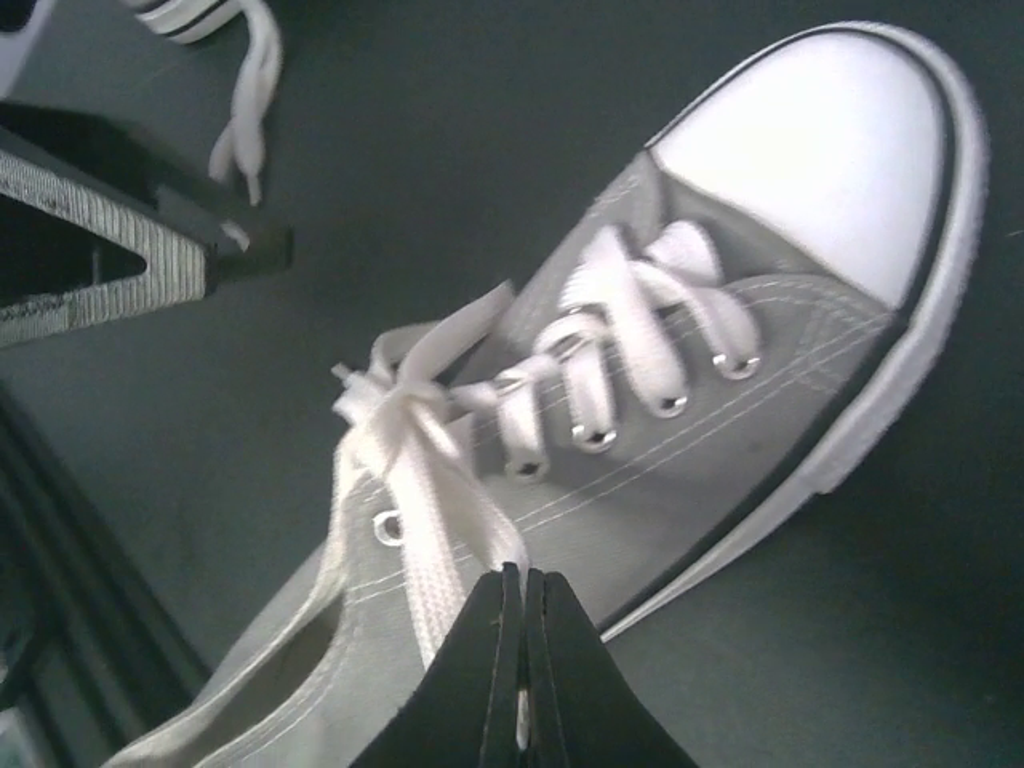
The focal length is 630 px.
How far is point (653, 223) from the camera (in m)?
0.14
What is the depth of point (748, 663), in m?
0.16
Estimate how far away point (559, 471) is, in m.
0.14
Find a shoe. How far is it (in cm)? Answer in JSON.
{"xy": [741, 312], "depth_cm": 12.5}
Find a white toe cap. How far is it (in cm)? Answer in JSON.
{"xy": [820, 140], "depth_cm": 13.2}
